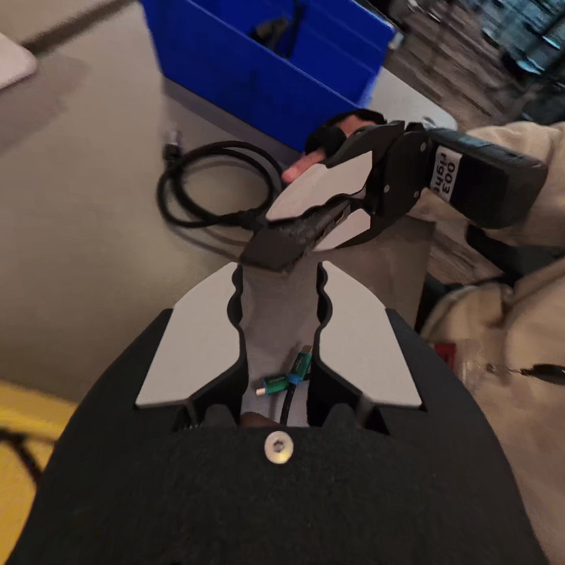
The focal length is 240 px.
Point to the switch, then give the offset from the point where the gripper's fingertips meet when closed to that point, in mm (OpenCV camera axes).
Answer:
(275, 247), offset (-4, -14, 20)

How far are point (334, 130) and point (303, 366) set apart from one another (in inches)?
8.13

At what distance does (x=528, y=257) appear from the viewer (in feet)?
1.37

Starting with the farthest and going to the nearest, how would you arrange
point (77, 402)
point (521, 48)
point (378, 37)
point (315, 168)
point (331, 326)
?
point (521, 48), point (378, 37), point (77, 402), point (315, 168), point (331, 326)

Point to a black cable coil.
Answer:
(214,183)

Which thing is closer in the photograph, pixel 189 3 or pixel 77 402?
pixel 77 402

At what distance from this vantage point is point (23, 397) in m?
0.16

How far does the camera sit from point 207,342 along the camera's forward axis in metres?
0.08

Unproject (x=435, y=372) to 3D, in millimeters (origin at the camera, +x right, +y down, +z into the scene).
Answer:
(44, 26, 69)

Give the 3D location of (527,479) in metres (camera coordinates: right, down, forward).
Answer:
(0.263, 0.212, 0.255)

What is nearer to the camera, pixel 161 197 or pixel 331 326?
pixel 331 326

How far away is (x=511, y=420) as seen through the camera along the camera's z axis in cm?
28.5

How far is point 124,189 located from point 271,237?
209 millimetres

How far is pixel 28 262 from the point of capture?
0.723 ft

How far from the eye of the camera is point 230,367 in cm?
6.9

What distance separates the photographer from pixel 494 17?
284.7 cm

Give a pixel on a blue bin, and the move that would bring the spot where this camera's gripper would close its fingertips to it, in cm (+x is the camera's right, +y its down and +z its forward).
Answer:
(266, 70), offset (-1.7, -23.2, 12.8)

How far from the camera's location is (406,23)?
6.775ft

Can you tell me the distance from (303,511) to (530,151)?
0.43 metres

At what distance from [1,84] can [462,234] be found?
76.07 inches
